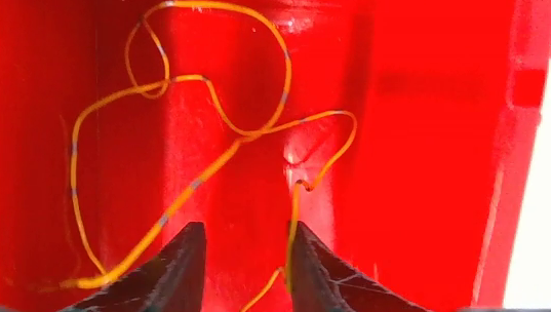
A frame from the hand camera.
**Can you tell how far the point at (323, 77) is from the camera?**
About 16.2 cm

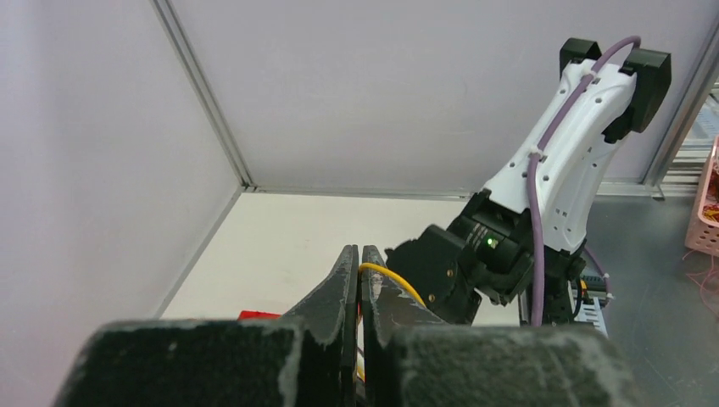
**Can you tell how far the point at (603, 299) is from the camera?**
About 63.4 cm

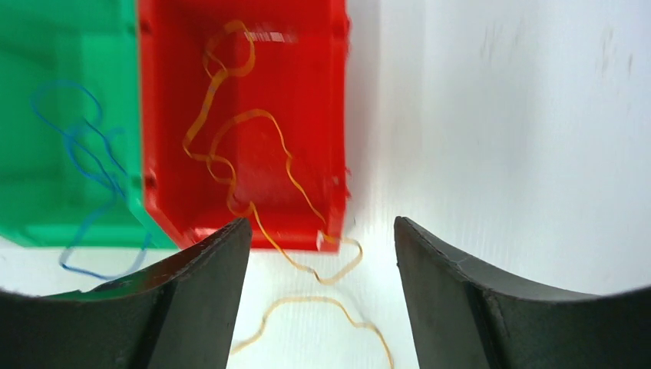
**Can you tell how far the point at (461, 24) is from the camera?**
About 26.1 cm

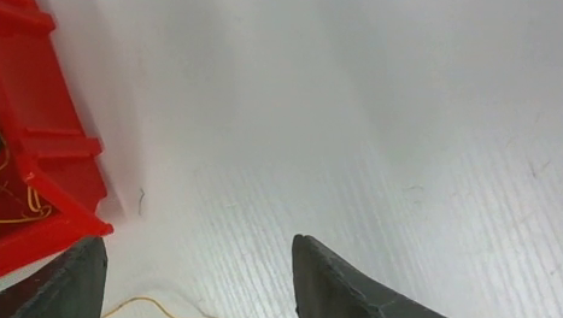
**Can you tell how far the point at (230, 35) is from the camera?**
About 30.2 cm

